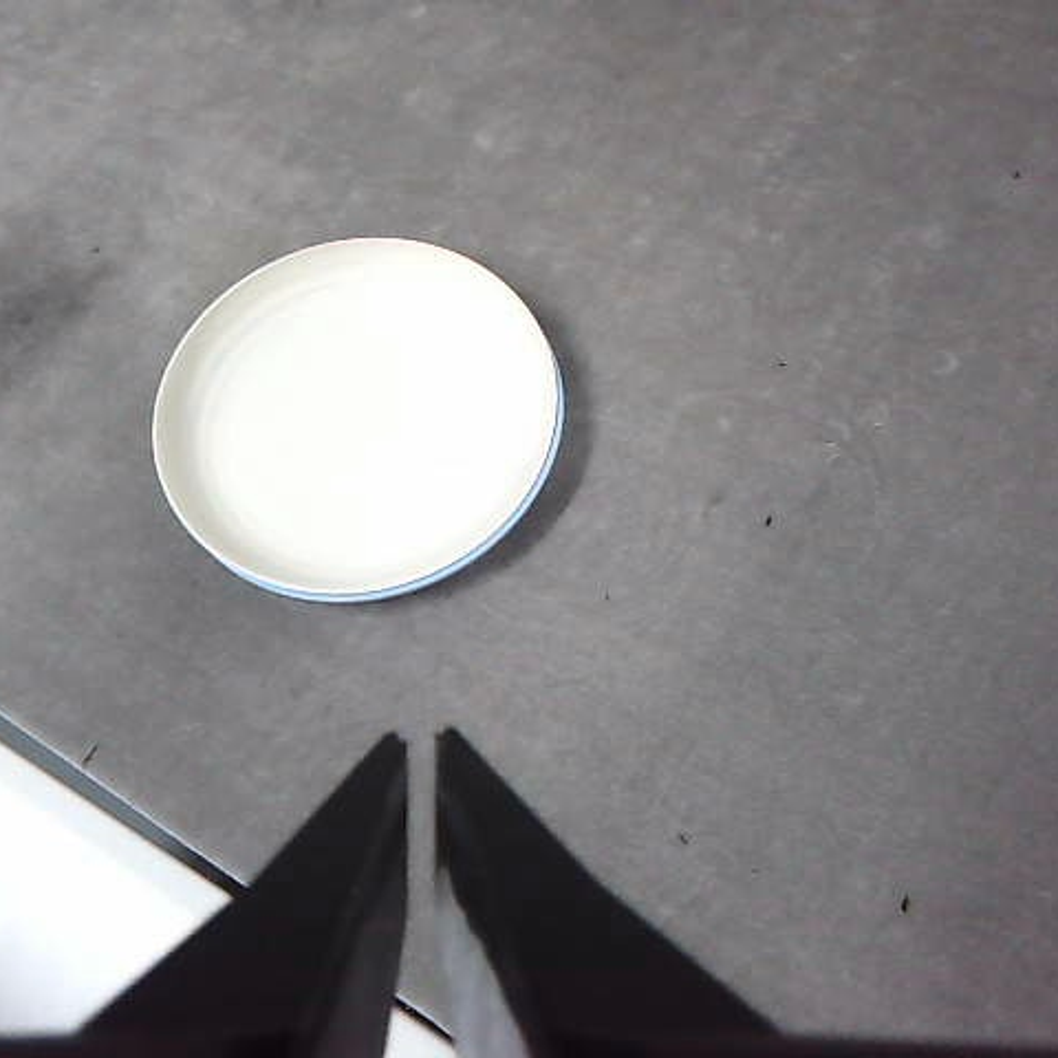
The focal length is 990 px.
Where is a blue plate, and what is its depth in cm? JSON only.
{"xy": [525, 488], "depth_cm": 46.3}
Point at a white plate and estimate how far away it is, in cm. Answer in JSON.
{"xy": [355, 413], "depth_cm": 51.0}
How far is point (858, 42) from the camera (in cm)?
57.3
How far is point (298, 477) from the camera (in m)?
0.500
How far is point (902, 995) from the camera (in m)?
0.357
